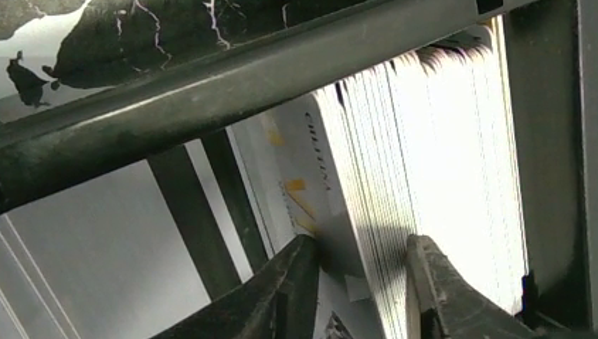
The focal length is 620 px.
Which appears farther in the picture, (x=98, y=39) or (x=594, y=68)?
(x=98, y=39)

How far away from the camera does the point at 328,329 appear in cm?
16.0

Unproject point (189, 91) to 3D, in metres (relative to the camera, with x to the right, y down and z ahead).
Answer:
(-0.015, -0.011, 0.091)

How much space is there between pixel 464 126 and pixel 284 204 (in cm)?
4.6

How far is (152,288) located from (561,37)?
0.120 metres

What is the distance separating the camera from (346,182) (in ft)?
0.417

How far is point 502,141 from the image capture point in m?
0.146

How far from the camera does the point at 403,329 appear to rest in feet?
0.488

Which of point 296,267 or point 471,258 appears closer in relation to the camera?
point 296,267

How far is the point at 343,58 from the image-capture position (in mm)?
101

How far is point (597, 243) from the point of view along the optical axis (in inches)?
5.81

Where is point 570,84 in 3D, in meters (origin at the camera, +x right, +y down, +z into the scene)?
(0.060, -0.019, 0.128)

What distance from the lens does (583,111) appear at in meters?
0.129

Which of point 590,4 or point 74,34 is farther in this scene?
point 74,34

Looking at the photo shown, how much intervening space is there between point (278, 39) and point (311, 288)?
58mm

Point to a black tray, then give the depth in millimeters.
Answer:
(216,90), 93 millimeters

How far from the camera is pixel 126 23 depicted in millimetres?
160

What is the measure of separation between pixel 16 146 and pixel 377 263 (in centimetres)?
7.9
